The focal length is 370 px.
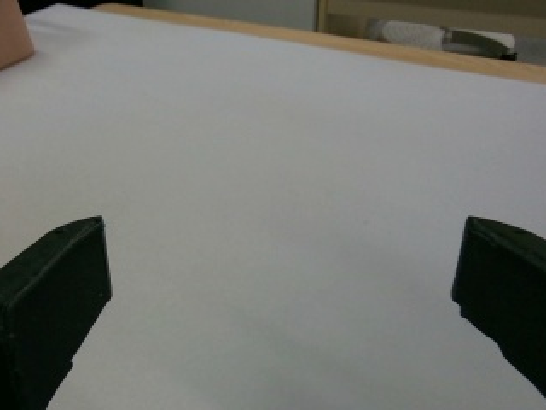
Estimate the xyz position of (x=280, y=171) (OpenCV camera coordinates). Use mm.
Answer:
(5, -23, 262)

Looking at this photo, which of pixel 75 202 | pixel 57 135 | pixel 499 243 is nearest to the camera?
pixel 499 243

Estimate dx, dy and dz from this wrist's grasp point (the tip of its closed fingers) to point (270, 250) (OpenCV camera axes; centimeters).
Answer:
(-0.3, 1.9, 9.7)

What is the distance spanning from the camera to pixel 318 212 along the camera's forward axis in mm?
231

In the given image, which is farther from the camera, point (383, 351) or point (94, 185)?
point (94, 185)

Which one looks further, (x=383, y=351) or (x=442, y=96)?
(x=442, y=96)

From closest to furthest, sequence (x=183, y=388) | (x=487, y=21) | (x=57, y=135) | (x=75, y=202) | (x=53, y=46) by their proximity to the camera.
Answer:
(x=183, y=388), (x=75, y=202), (x=57, y=135), (x=53, y=46), (x=487, y=21)

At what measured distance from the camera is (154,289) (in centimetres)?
19.2

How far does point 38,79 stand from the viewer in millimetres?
389

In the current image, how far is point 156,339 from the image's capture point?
0.173m

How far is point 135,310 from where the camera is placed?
0.184 m

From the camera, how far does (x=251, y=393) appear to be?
154 mm

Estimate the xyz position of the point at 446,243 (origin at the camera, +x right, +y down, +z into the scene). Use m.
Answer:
(0.095, 0.021, 0.211)

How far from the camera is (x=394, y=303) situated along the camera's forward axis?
7.25 inches

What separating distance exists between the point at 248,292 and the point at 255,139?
141 millimetres

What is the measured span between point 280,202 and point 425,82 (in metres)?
0.210

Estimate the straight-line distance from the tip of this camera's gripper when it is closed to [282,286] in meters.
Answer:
0.088

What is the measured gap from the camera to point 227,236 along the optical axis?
218mm

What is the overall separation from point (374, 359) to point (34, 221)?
21.7cm

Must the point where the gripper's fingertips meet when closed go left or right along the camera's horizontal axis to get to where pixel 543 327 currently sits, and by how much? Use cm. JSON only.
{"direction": "right", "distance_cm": 5.0}

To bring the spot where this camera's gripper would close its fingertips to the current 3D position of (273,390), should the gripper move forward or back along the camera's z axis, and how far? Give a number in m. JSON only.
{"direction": "forward", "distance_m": 0.043}

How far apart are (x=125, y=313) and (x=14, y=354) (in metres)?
0.132

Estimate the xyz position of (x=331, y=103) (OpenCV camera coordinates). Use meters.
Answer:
(0.051, -0.089, 0.329)

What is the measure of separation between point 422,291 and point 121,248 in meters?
0.165

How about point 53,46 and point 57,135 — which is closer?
point 57,135

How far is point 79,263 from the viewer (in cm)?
7.6

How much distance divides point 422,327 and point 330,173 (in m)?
0.118
